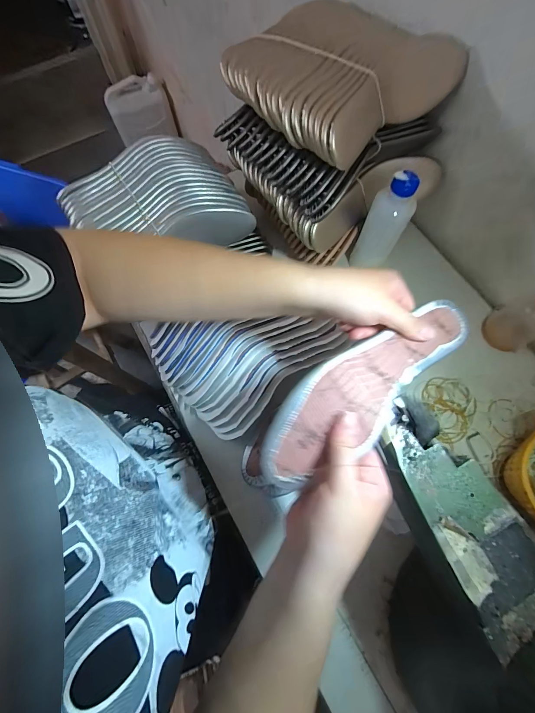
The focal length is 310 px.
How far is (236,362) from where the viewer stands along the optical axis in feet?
1.415

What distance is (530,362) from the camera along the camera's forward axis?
475 mm

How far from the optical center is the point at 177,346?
0.444 metres

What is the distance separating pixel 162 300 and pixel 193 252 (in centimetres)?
5.4

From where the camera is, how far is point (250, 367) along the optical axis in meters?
0.430

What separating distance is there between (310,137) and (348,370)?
0.857 feet

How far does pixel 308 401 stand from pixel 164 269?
0.590 ft

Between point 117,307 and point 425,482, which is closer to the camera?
point 425,482

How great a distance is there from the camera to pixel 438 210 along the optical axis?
515 mm

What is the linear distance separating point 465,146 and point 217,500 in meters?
0.607

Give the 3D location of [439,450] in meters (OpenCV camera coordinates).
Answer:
(0.151, 0.083, 0.275)

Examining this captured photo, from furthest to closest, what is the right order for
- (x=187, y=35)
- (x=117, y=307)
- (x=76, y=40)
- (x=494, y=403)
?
(x=76, y=40) → (x=187, y=35) → (x=494, y=403) → (x=117, y=307)

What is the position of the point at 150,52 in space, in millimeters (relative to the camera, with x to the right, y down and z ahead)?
(-450, -1172, 1201)

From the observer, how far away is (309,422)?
268mm

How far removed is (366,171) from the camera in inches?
18.00

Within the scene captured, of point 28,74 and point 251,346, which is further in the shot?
point 28,74

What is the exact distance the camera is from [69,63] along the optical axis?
149.4cm

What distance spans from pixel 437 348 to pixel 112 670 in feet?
1.093

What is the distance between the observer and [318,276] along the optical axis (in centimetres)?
27.2

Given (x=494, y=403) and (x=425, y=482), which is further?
(x=494, y=403)

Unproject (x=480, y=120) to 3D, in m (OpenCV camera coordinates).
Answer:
(0.271, -0.300, 0.396)

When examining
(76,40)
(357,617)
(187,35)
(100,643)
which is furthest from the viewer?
(76,40)

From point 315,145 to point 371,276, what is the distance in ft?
0.578
